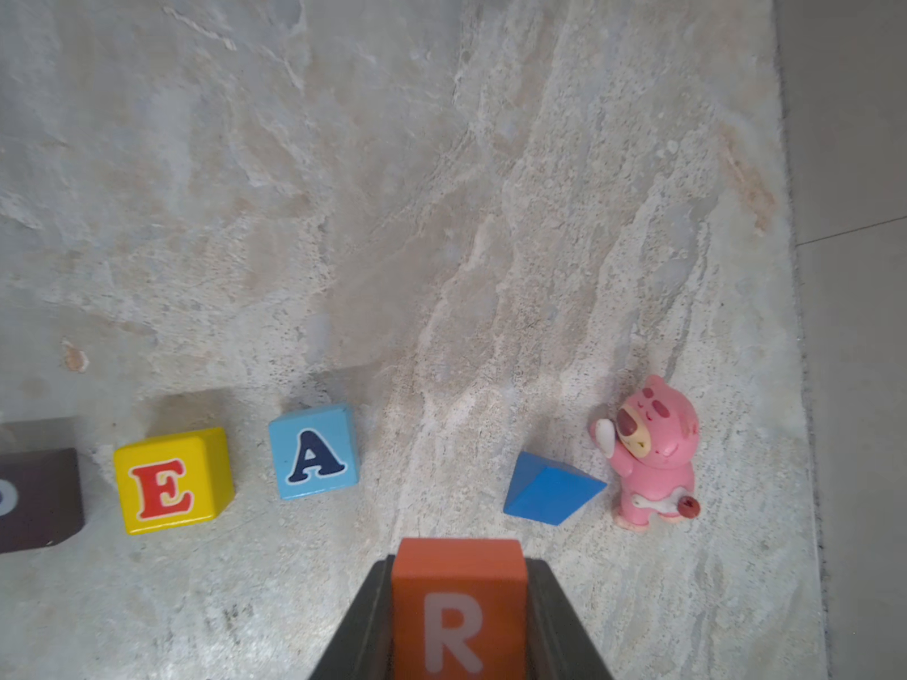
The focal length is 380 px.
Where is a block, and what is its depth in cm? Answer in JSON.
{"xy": [459, 579], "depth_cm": 7.6}
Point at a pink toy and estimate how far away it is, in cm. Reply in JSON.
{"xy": [652, 440], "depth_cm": 16.5}
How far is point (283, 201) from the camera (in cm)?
16.0
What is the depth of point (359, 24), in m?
0.16
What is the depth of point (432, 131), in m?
0.17
